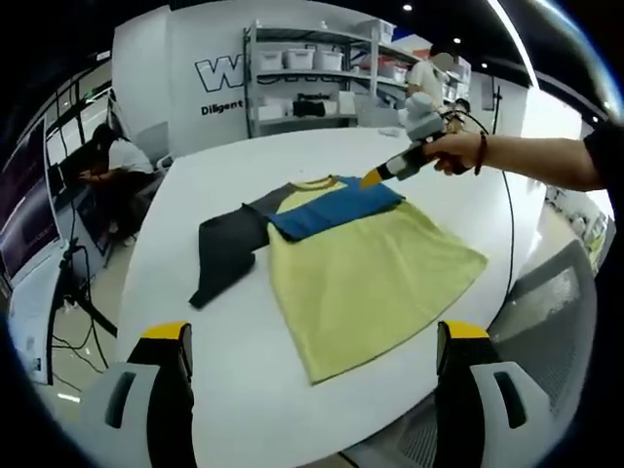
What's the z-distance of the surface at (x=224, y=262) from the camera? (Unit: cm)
30.1 centimetres
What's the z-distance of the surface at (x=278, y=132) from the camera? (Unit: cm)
233.5 centimetres
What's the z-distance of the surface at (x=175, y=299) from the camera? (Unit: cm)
25.1 centimetres
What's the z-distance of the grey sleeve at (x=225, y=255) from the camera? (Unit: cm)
31.1 centimetres
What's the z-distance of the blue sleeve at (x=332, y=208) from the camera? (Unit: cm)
42.8 centimetres
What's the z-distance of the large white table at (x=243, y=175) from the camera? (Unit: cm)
58.9 centimetres
